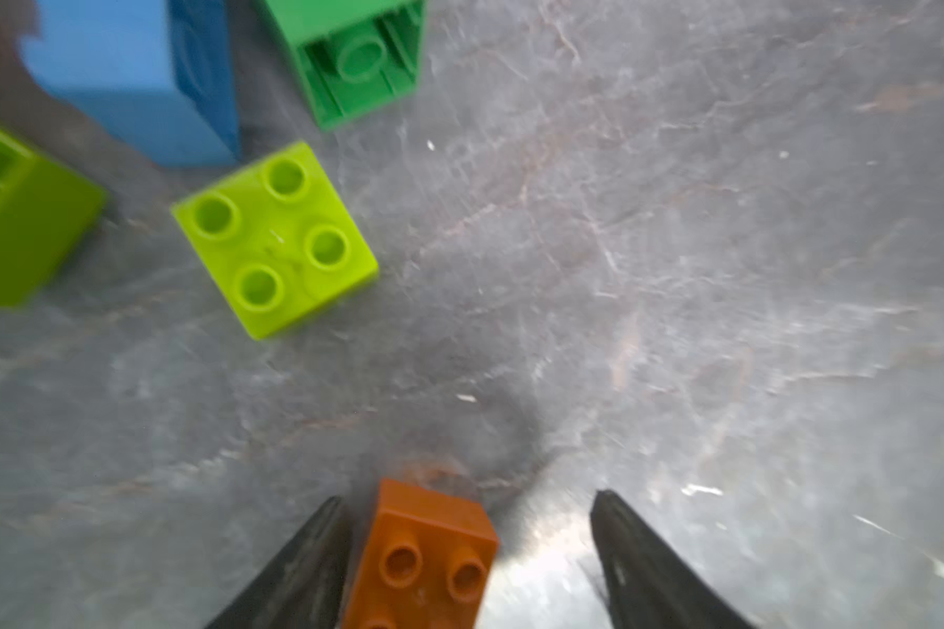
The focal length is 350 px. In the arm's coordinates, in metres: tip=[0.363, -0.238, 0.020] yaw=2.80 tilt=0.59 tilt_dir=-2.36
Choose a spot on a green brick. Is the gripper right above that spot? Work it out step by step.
Green brick: pixel (359, 59)
Spot straight below the gripper: (467, 515)
Offset right in the image ≈ -0.030 m
Offset up in the image ≈ 0.110 m
Image right, in the arm's axes = (cos(yaw), sin(yaw)) = (cos(2.80), sin(2.80)) = (-0.942, 0.335)
Image up, in the arm's axes = (-sin(yaw), cos(yaw)) = (-0.335, -0.942)
Move = offset right · image right + offset up · image up = -0.030 · (-0.942, 0.335) + 0.110 · (-0.335, -0.942) = (-0.009, -0.114) m
Target = tip + move = (0.363, -0.238) + (-0.009, -0.114) = (0.354, -0.352) m
Distance to move = √((-0.009)² + (-0.114)²) = 0.114 m
Lined up (within 0.02 m)? 0.114 ≥ 0.02, so no
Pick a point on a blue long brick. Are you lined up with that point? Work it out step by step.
Blue long brick: pixel (130, 82)
Spot straight below the gripper: (467, 515)
Offset right in the image ≈ -0.068 m
Offset up in the image ≈ 0.088 m
Image right, in the arm's axes = (cos(yaw), sin(yaw)) = (cos(2.80), sin(2.80)) = (-0.942, 0.335)
Image up, in the arm's axes = (-sin(yaw), cos(yaw)) = (-0.335, -0.942)
Move = offset right · image right + offset up · image up = -0.068 · (-0.942, 0.335) + 0.088 · (-0.335, -0.942) = (0.035, -0.106) m
Target = tip + move = (0.363, -0.238) + (0.035, -0.106) = (0.398, -0.344) m
Distance to move = √(0.035² + (-0.106)²) = 0.112 m
Lined up (within 0.02 m)? 0.112 ≥ 0.02, so no
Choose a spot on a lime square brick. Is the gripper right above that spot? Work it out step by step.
Lime square brick: pixel (275, 240)
Spot straight below the gripper: (467, 515)
Offset right in the image ≈ -0.047 m
Offset up in the image ≈ 0.065 m
Image right, in the arm's axes = (cos(yaw), sin(yaw)) = (cos(2.80), sin(2.80)) = (-0.942, 0.335)
Image up, in the arm's axes = (-sin(yaw), cos(yaw)) = (-0.335, -0.942)
Move = offset right · image right + offset up · image up = -0.047 · (-0.942, 0.335) + 0.065 · (-0.335, -0.942) = (0.022, -0.077) m
Target = tip + move = (0.363, -0.238) + (0.022, -0.077) = (0.385, -0.315) m
Distance to move = √(0.022² + (-0.077)²) = 0.080 m
Lined up (within 0.02 m)? 0.080 ≥ 0.02, so no
